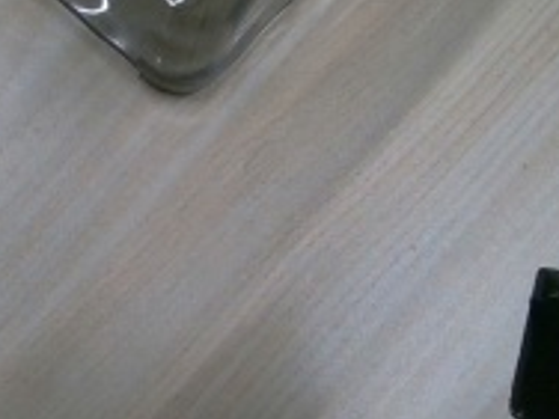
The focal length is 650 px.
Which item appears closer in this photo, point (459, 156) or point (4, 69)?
point (4, 69)

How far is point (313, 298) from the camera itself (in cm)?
14.2

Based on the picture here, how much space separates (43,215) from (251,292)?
0.05 metres

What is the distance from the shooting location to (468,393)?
5.77 inches

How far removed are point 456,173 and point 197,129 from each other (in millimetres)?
60

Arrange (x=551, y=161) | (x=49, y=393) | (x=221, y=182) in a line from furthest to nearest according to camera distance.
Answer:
(x=551, y=161), (x=221, y=182), (x=49, y=393)

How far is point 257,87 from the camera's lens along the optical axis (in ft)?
0.49

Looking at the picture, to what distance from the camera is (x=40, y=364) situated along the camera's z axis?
0.403 ft

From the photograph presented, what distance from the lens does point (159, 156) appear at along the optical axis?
140 mm

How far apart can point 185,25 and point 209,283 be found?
0.05 metres

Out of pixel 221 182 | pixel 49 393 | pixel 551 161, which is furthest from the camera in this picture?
pixel 551 161

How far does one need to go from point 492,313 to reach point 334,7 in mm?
78

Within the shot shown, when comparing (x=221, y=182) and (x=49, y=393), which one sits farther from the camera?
(x=221, y=182)

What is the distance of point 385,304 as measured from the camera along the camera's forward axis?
14.6cm

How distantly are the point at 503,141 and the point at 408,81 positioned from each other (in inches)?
1.02

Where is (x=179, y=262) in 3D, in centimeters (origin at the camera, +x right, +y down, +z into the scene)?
(-2.1, 1.1, 13.6)

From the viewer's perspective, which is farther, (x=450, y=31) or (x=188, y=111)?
(x=450, y=31)

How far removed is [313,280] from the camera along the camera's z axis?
5.64 inches

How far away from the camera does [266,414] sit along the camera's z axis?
0.437 ft

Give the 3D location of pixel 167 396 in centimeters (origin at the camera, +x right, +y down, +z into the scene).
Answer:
(-2.3, 3.8, 12.8)

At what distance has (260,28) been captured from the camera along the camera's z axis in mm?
148

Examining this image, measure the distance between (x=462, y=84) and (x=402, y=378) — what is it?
70 mm

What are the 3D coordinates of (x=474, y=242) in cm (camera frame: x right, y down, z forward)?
(4.2, 0.8, 15.6)
